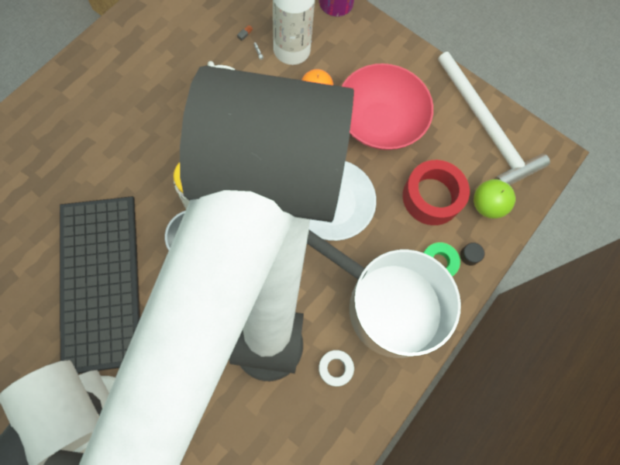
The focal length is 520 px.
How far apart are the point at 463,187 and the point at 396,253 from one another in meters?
0.202

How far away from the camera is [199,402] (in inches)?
13.96

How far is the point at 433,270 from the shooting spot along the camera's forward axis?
2.914 ft

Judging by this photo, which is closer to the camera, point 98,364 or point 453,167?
point 98,364

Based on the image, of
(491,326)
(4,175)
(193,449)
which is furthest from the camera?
(491,326)

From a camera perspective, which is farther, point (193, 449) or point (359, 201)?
point (359, 201)

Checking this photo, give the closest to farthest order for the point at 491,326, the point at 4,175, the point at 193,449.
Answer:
the point at 193,449, the point at 4,175, the point at 491,326

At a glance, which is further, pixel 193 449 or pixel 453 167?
pixel 453 167

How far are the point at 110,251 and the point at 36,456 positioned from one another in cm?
39.7

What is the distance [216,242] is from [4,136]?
0.864 m

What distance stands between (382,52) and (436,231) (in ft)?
1.310

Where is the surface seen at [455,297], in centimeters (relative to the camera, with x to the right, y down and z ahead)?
(23.7, 10.7, 85.1)

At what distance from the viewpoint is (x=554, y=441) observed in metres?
0.844

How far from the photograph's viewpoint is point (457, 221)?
38.65 inches

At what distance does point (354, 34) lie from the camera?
3.592 ft

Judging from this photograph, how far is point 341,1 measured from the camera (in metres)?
1.057

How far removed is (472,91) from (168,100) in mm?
603

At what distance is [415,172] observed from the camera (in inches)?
37.56

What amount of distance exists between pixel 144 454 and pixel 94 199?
70.1 centimetres

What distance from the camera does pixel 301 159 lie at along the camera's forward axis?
297 millimetres

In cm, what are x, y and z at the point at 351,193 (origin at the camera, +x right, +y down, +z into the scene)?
(7.8, -7.4, 98.2)

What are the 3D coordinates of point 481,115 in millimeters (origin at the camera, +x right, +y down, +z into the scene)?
(339, -232, 1029)

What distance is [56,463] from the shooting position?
1.267 ft
